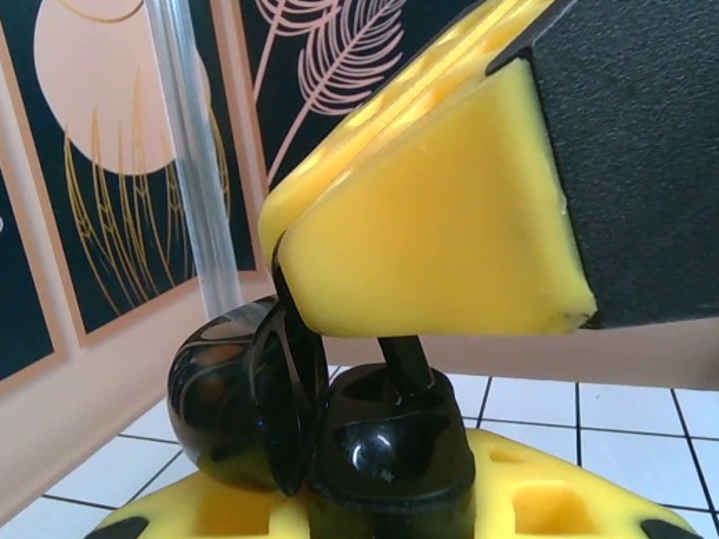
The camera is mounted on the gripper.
Operator: I'm trying to figure out how much farther back the spot at <360, 4> is than the black earbud at <404, 364>. Any idea?
Robot: 0.575 m
Operator: So how far away from us is the glossy black charging case at <390, 470> in this picture?
Robot: 0.067 m
Operator: Pick the farther one: the spot at <369, 509> or the spot at <556, 431>.
Robot: the spot at <556, 431>
Operator: Give the depth of the spot at <332, 80> relative to the camera.
Robot: 0.701 m
Operator: In this picture, how far from the camera is the spot at <692, 114>?
Robot: 0.066 m
Operator: Tell me the distance from the viewpoint to the spot at <187, 382>.
Robot: 0.066 m
Operator: So how far away from us is the spot at <441, 76> in this picture?
Robot: 0.079 m
